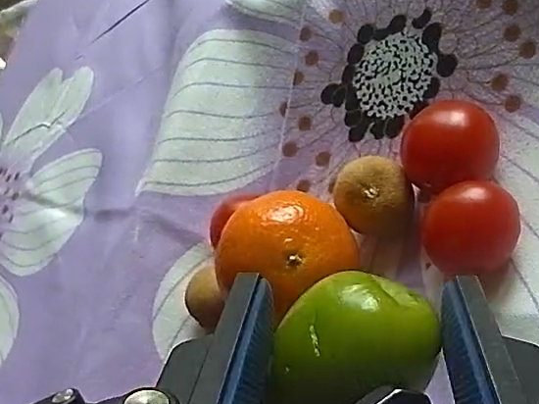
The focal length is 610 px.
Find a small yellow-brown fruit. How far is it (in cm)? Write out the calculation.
Location: (373, 193)
Edges: (332, 197), (413, 197)
Apparent size = 413 - 332 = 81 px
True size ~ 2.5 cm
Distance from the camera = focal length * true size / apparent size = 610 * 2.5 / 81 = 18.8 cm
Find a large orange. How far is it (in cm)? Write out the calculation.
Location: (292, 237)
Edges: (221, 287), (338, 212)
Apparent size = sqrt((338 - 221)**2 + (287 - 212)**2) = 139 px
True size ~ 4.1 cm
Distance from the camera = focal length * true size / apparent size = 610 * 4.1 / 139 = 18.0 cm
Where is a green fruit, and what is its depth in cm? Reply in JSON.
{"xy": [352, 334], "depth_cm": 12.0}
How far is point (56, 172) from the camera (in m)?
0.322
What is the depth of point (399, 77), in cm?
21.6
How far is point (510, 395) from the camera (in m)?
0.080
